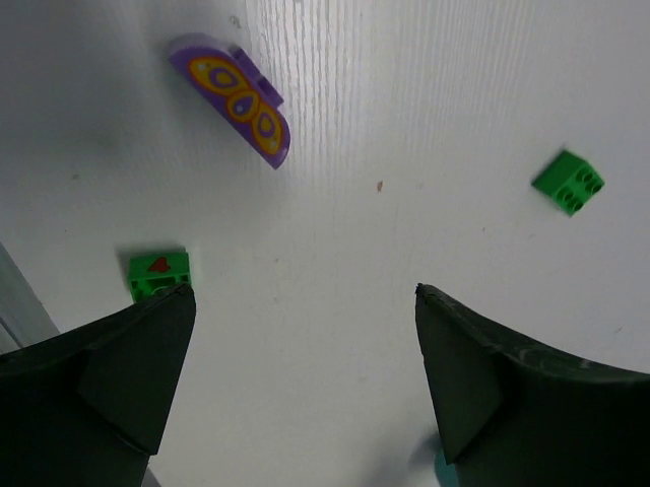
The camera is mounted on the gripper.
How much distance lies between the purple brick at (232, 98) and the spot at pixel (273, 44), point to point (inches)? -> The 3D distance between the purple brick at (232, 98) and the spot at pixel (273, 44) comes to 1.7 inches.
Tell me: the spot at pixel (537, 117) or the purple brick at (232, 98), which is nearer the camera? -> Out of the spot at pixel (537, 117) and the purple brick at (232, 98), closest to the camera is the purple brick at (232, 98).
How far apart, point to point, are the spot at pixel (537, 117) and the spot at pixel (390, 467) (inches)? -> The straight-line distance between the spot at pixel (537, 117) and the spot at pixel (390, 467) is 17.5 inches.
From the viewpoint of this shot, is the spot at pixel (335, 202) under 5 inches away? Write 1 for yes and 0 for no. -> 0
